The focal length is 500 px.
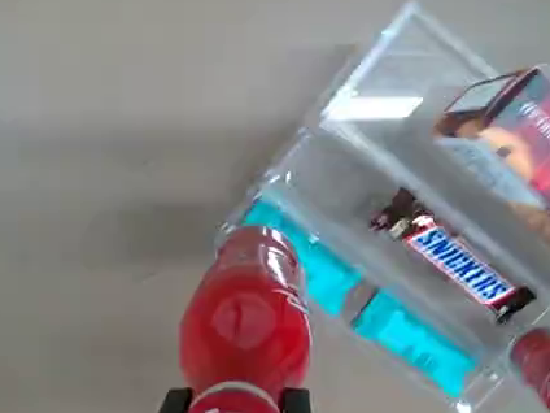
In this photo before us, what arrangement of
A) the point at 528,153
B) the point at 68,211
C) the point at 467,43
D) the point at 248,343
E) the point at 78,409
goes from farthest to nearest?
the point at 78,409, the point at 68,211, the point at 467,43, the point at 528,153, the point at 248,343

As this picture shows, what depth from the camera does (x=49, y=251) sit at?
19.46 inches

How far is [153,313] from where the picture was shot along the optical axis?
504mm

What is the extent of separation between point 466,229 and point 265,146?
20.5cm

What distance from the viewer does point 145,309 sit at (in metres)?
0.50

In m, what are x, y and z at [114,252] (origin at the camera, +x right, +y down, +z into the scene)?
(-0.159, 0.046, 0.493)

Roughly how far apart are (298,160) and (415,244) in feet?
0.44

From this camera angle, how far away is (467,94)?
11.45 inches

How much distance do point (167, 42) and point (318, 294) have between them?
0.27m

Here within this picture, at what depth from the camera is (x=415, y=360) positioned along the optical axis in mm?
464

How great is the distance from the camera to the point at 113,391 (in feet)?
1.71

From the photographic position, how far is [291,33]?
1.491 ft

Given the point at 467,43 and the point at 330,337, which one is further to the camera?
the point at 330,337

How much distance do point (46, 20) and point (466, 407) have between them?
55.7 cm

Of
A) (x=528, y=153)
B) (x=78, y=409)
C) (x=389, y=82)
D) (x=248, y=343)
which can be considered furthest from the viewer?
(x=78, y=409)

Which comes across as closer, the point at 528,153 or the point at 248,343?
the point at 248,343

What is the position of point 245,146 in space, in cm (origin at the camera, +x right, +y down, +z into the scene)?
(-2.7, -5.6, 47.3)

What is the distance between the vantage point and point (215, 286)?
7.30 inches

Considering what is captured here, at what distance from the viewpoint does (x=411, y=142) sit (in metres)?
0.32

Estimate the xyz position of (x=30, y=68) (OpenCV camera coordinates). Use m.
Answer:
(-0.225, -0.127, 0.463)

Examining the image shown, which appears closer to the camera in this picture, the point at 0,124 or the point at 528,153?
the point at 528,153

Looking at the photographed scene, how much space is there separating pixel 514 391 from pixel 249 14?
453mm

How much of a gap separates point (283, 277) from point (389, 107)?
0.16 m
